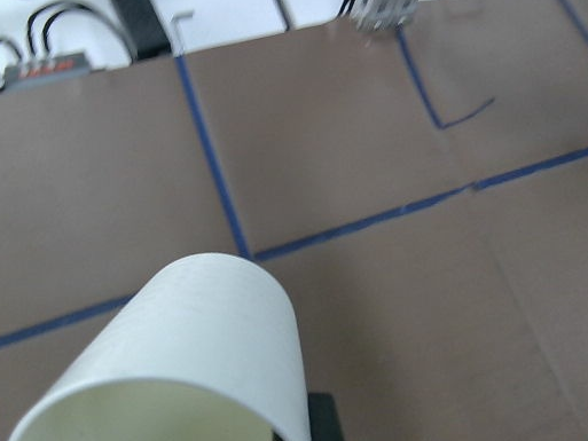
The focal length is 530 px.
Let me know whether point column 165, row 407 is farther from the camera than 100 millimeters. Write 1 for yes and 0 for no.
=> 1
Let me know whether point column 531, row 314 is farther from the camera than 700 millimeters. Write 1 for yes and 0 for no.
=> 0
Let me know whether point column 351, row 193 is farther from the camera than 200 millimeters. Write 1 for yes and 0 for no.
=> 1
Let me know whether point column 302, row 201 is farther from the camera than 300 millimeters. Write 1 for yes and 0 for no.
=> 1
